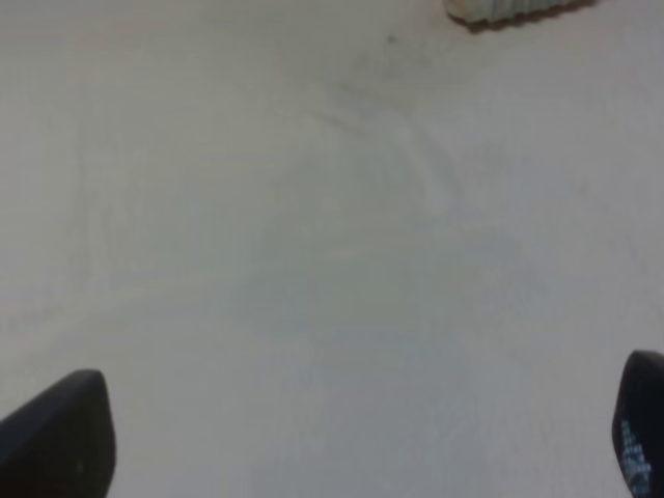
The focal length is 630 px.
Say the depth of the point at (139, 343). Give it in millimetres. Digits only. 371
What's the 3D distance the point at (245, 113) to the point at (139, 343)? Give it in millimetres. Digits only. 187
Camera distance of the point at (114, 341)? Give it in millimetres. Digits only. 372
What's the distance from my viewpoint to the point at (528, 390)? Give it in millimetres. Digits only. 350
